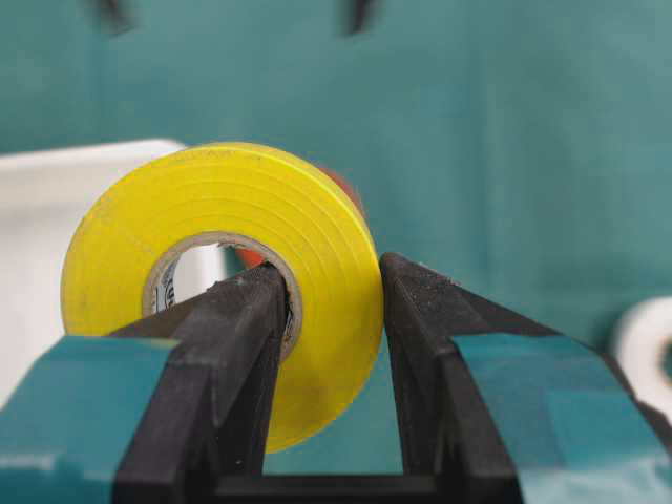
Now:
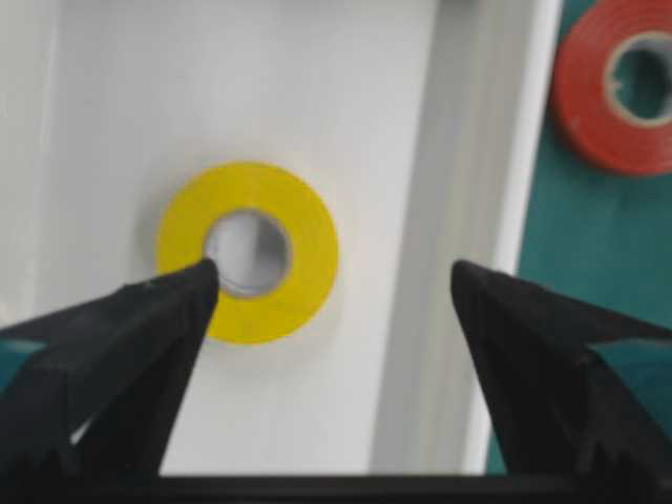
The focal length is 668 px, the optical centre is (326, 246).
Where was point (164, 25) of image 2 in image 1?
out of view
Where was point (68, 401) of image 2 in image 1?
on the gripper
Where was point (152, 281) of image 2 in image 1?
on the gripper
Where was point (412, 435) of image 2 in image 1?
out of view
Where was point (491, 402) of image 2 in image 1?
on the gripper
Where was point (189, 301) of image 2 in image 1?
on the gripper
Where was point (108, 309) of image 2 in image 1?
on the gripper
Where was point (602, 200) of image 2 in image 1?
hidden
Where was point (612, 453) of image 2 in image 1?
on the gripper
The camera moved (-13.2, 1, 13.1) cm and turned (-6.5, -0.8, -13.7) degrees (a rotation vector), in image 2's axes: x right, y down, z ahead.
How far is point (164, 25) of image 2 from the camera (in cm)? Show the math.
In image 1: out of view, so can't triangulate
Depth by eye ≈ 28.6 cm
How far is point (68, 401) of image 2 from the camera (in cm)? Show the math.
In image 1: it moves with the camera, so can't triangulate
Depth by eye ≈ 9.4 cm
